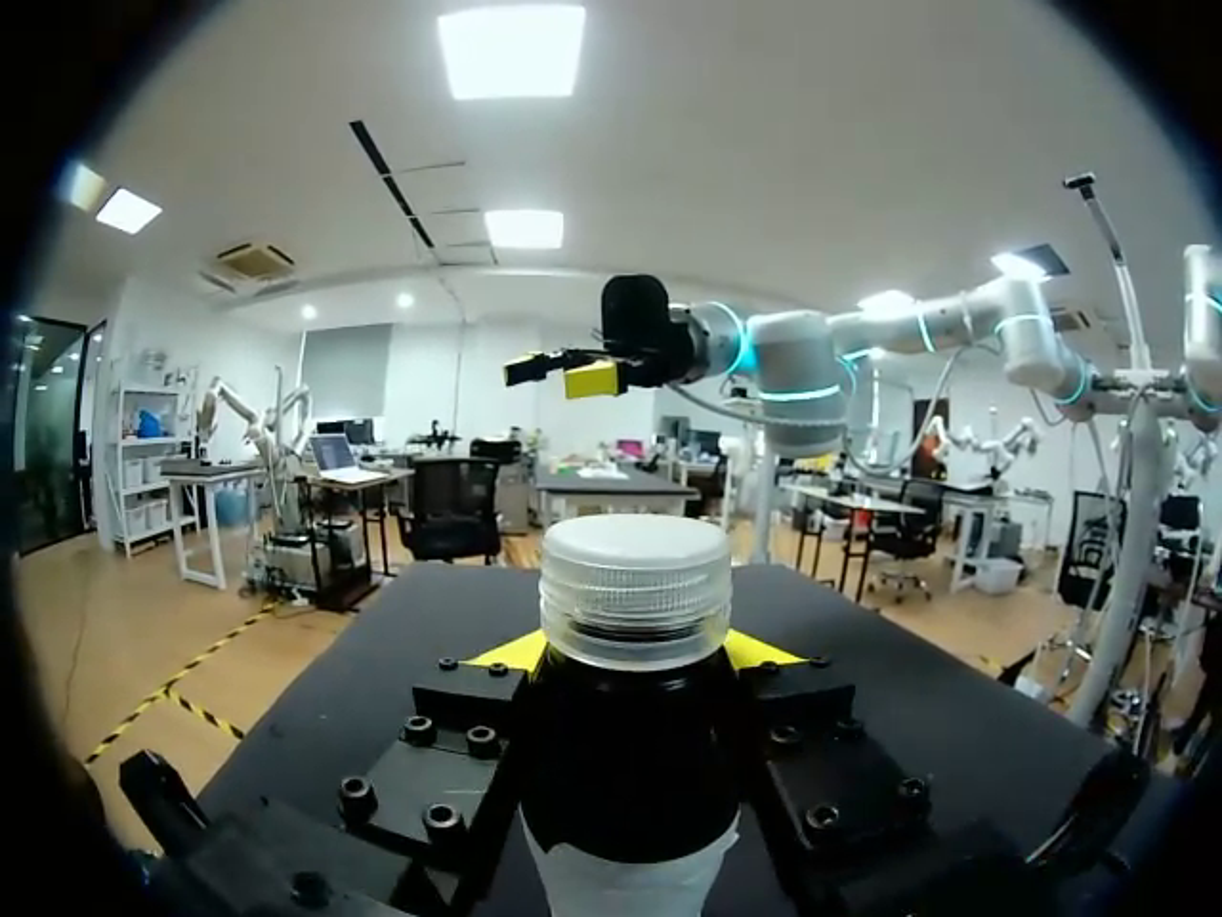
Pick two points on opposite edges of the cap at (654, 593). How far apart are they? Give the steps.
Physical size ≈ 4.5 cm
Endpoints: (539, 593), (732, 593)
Size in the image = 732 - 539 = 193 px
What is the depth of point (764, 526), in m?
2.74
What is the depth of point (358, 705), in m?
0.23
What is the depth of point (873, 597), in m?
2.53
